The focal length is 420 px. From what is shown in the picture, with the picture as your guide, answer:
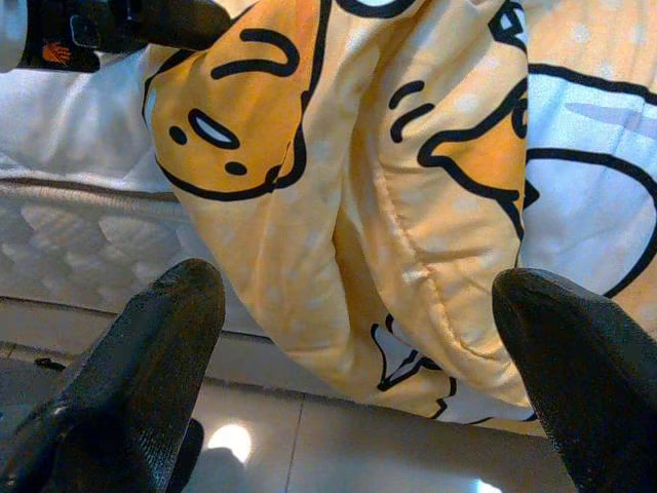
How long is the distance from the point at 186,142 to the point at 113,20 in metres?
0.069

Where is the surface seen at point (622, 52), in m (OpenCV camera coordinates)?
(0.160, -0.105, 0.221)

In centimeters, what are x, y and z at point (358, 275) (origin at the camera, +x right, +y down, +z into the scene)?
(2.2, 2.1, 28.6)

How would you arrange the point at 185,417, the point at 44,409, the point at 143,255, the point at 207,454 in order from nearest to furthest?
the point at 44,409 → the point at 185,417 → the point at 143,255 → the point at 207,454

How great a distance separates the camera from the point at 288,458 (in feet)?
2.251

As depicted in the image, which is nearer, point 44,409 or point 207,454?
point 44,409

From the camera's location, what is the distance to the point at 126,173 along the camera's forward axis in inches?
11.50

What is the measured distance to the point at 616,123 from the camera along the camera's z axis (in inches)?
8.64

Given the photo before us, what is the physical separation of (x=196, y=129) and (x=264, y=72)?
54mm

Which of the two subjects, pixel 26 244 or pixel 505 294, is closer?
pixel 505 294

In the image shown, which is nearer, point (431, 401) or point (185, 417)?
point (185, 417)

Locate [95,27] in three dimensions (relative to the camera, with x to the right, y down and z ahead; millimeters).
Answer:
(-103, -97, 182)

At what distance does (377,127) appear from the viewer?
0.205m

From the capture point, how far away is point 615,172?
0.225 m

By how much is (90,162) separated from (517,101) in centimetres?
28.2

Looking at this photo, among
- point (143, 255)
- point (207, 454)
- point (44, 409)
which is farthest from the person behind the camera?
point (207, 454)

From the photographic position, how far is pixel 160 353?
6.7 centimetres

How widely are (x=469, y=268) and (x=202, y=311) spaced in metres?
0.166

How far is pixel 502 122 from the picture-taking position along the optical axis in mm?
201

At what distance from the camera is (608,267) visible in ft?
0.794

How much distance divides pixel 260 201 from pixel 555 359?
185 mm

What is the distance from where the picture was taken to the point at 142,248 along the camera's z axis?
14.17 inches

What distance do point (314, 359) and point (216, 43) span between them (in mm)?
218
